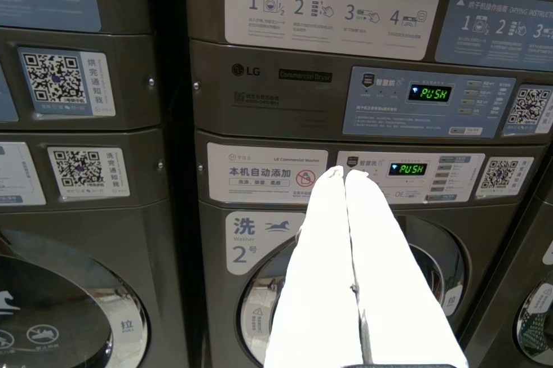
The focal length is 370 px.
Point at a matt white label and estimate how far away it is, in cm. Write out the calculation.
Pixel: (381, 28)
Endpoints: (225, 30), (430, 30)
Apparent size = 430 - 225 = 205 px
Physical size: about 28.5 cm
Depth = focal length * physical size / apparent size = 370 * 28.5 / 205 = 51.4 cm
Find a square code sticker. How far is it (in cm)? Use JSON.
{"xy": [91, 173], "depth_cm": 56.7}
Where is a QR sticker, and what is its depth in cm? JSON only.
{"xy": [506, 169], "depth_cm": 70.2}
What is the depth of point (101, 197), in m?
0.59
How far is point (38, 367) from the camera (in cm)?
77.5
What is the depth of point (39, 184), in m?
0.56
